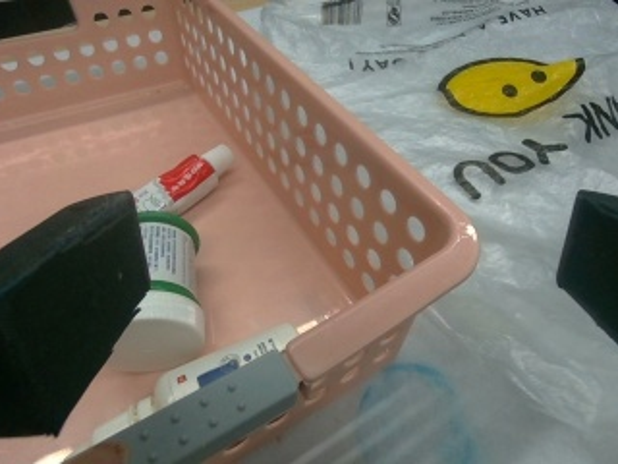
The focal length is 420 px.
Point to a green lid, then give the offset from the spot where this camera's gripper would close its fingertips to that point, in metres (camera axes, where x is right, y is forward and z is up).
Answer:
[174,221], offset (-0.068, 0.076, 0.000)

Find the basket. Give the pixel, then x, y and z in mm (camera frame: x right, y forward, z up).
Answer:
[425, 240], at (38, 134, -3)

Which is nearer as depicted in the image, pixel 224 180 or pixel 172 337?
pixel 172 337

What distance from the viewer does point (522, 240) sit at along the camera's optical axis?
0.223 m

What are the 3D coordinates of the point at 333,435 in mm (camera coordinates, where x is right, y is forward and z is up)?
(9, 160, -78)

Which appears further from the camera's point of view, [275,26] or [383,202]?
[275,26]

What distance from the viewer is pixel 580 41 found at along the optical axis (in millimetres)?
383

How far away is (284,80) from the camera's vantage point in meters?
0.183

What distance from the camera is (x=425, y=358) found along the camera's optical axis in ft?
0.589

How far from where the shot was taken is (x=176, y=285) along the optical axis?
0.162m

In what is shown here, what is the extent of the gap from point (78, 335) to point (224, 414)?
0.034m

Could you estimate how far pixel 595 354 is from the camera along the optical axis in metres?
0.180

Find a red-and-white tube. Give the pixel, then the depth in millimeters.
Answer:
[184, 178], 226 millimeters

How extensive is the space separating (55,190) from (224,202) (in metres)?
0.098

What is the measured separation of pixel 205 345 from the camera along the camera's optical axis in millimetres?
183

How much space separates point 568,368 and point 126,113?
302 millimetres

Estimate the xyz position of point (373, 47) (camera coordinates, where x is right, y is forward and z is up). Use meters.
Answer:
(0.057, 0.364, 0.162)

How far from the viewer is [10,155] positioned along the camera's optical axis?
26.5 centimetres

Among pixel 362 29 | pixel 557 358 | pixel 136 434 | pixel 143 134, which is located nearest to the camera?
pixel 136 434
